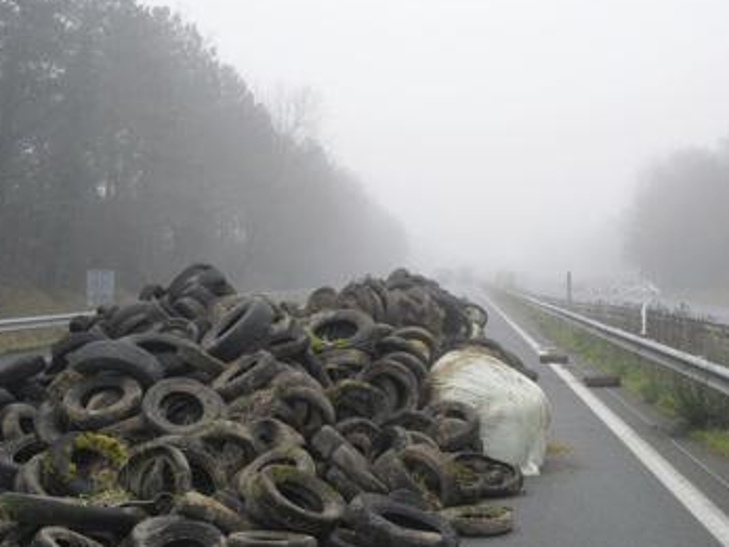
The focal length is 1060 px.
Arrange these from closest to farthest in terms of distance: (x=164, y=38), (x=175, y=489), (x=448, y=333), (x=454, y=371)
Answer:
(x=175, y=489)
(x=454, y=371)
(x=448, y=333)
(x=164, y=38)

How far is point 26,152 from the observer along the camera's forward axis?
39.5 meters

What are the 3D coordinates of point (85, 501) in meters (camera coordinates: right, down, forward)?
(-1.63, 1.33, 6.41)

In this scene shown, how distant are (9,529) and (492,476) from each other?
3646 mm

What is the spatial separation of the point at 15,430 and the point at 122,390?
94 centimetres

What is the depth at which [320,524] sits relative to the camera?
20.4ft

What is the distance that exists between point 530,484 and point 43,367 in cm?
554

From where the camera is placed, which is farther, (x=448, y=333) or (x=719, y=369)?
(x=448, y=333)

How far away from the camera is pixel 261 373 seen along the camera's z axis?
9280mm

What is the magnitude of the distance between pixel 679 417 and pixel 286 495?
6.37 meters

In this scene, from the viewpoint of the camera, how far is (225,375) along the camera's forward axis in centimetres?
952

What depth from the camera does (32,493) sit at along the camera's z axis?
276 inches

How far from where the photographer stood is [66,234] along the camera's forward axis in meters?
42.9

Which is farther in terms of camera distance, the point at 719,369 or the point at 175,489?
the point at 719,369

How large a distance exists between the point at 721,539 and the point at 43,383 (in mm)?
7128

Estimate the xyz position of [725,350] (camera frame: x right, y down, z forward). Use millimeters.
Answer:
(4864, 1035, 13992)

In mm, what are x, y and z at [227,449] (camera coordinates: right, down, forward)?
(-965, 1253, 7729)

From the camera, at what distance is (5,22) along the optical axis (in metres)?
34.5

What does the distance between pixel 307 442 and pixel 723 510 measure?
312 cm

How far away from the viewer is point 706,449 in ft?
33.2

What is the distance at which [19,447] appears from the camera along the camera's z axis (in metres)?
8.44

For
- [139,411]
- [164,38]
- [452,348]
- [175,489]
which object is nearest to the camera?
[175,489]

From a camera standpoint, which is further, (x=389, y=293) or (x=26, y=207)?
(x=26, y=207)
